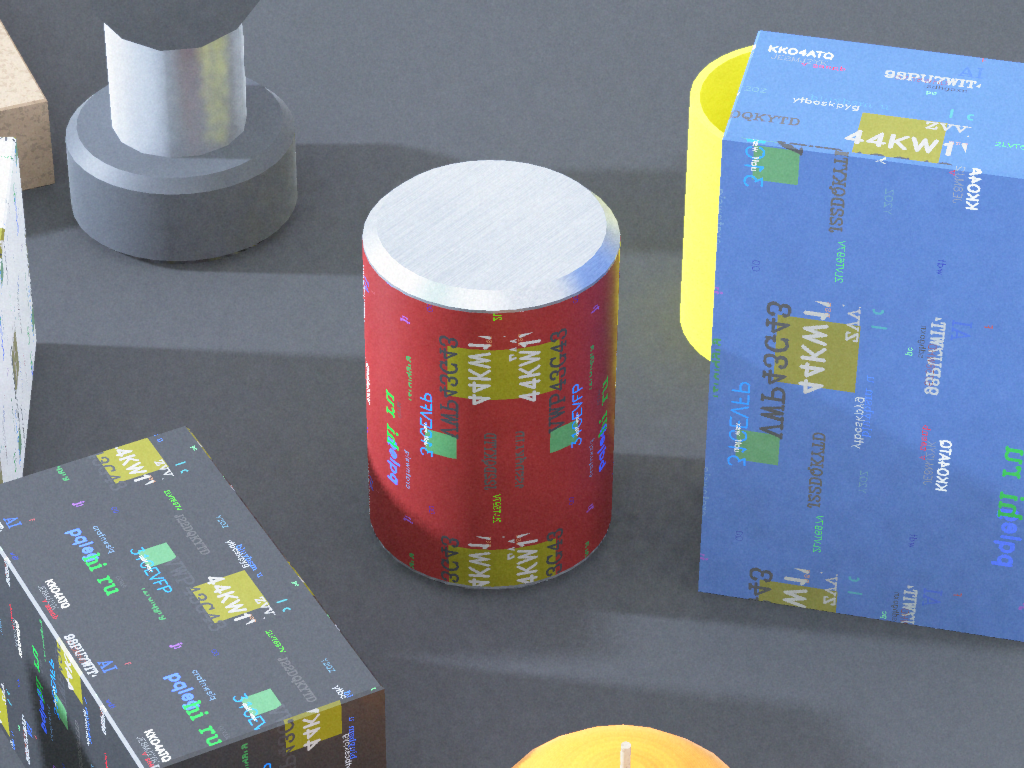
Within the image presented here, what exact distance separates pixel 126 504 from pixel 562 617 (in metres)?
0.15

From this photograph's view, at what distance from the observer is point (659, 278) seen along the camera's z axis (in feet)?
3.67

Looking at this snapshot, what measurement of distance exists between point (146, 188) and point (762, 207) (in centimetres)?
27.6

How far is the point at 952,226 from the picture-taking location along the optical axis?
89.3 centimetres

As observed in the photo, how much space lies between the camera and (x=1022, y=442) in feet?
3.05

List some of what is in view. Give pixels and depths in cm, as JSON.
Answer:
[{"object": "can", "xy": [490, 372], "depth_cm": 93.7}]

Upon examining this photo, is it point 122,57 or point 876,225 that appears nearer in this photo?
point 876,225

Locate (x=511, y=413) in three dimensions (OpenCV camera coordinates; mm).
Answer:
(0, 8, 946)

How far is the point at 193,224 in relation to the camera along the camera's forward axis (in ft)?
3.65

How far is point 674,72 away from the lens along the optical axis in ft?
4.02

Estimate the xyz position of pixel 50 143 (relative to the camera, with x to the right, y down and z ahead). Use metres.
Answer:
(-0.160, -0.083, 1.152)

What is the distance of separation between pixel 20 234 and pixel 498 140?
0.689 ft

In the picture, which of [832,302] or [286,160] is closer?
[832,302]

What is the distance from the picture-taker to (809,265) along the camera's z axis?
0.91 meters

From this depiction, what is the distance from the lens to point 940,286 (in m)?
0.91

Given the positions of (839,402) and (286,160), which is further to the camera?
(286,160)

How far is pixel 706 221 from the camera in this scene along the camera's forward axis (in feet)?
3.46

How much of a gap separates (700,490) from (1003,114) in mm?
182
